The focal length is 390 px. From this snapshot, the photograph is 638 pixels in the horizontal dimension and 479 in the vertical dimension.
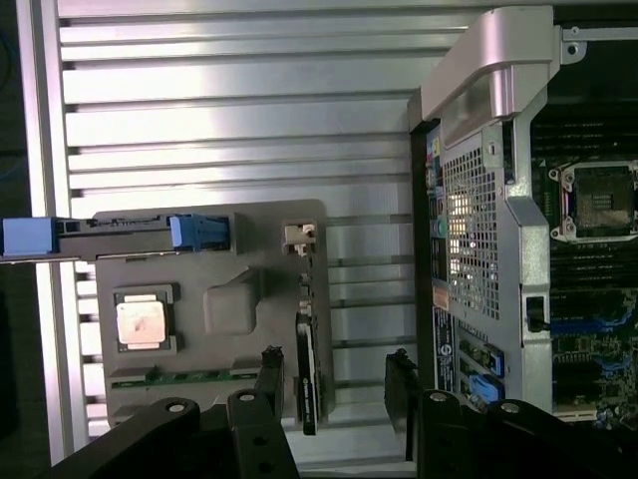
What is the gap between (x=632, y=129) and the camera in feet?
1.19

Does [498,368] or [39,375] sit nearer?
[498,368]

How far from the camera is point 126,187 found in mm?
374

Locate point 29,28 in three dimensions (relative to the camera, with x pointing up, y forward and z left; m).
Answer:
(0.202, 0.364, 0.270)

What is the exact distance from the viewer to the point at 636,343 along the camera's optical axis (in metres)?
0.37

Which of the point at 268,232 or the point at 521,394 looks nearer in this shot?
the point at 521,394

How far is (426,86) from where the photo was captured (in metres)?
0.31

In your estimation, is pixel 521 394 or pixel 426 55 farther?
pixel 426 55

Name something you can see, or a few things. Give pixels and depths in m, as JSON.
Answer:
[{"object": "gpu", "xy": [306, 375], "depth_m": 0.300}]

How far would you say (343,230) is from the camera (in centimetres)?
38.0

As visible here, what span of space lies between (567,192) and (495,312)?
19.2cm

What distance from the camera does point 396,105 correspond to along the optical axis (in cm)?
37.6

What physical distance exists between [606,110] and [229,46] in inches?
14.11

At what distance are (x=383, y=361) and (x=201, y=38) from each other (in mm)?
357

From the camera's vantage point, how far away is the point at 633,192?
0.36 m

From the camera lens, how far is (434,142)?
1.119 ft

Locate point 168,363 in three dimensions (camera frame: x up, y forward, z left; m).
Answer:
(-0.113, 0.369, 0.141)

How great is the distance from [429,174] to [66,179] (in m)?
0.34
